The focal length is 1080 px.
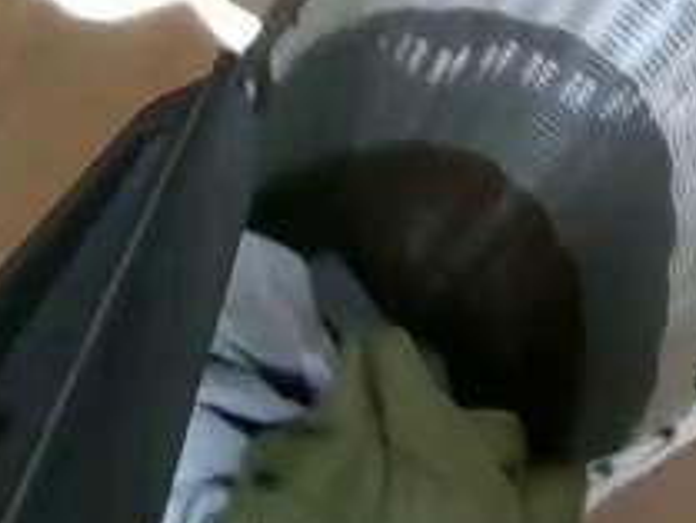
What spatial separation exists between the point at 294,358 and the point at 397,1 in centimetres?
32.6

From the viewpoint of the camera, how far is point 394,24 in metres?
0.765

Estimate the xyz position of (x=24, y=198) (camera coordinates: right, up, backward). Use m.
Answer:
(-0.272, 0.058, -1.003)

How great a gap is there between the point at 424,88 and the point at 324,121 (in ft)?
0.280

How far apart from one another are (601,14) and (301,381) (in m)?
0.422

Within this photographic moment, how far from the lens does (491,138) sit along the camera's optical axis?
0.898 meters

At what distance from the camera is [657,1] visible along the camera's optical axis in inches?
29.93

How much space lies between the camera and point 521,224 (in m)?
0.916

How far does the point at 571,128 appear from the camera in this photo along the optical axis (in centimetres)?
85.9

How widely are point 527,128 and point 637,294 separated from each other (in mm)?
182

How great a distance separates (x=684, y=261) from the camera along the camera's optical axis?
2.308ft

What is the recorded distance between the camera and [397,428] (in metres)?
0.444

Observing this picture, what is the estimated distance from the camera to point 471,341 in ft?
2.829

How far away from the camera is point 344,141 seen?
2.824 feet

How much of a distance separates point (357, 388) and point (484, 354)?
437mm

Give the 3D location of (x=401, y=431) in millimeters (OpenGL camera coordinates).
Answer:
(24, -67, -442)

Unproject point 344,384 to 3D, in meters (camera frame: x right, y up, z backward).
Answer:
(0.002, -0.047, -0.432)
